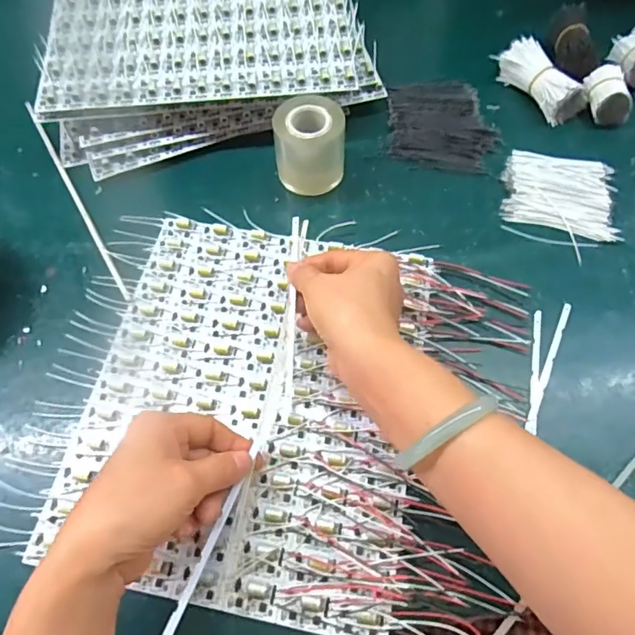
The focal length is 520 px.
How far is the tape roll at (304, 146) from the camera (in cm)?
47.3
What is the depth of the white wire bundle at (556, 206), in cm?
47.1
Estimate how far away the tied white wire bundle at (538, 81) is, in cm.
52.3
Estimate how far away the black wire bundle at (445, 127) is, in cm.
52.0
